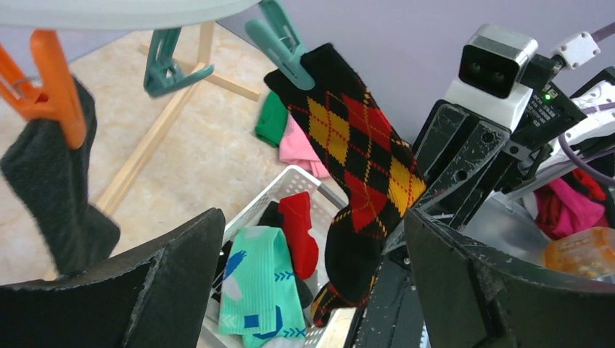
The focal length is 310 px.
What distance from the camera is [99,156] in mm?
527

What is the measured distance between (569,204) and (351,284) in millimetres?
835

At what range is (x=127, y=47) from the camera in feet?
2.211

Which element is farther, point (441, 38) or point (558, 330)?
point (441, 38)

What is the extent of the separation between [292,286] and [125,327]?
42.8 centimetres

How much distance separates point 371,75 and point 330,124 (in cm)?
66.9

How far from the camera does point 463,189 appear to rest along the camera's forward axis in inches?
9.54

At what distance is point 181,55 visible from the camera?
0.718m

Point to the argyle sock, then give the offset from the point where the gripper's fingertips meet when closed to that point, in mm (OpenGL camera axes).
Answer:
(355, 167), offset (31, 24, -76)

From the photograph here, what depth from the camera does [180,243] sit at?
0.329 feet

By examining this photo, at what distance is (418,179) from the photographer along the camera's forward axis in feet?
0.735

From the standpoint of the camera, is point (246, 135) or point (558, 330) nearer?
point (558, 330)

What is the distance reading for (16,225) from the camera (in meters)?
0.433

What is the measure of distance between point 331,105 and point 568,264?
0.823 metres

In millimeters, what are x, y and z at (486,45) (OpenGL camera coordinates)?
(120, 89, -214)

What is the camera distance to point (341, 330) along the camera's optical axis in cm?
52.2

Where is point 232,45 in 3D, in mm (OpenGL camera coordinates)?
(-206, 332, -803)

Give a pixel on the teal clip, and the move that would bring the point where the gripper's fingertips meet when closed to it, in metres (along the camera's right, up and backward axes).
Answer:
(279, 47), offset (-0.018, 0.089, -0.023)

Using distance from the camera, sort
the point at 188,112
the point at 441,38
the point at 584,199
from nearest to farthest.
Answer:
the point at 188,112
the point at 441,38
the point at 584,199
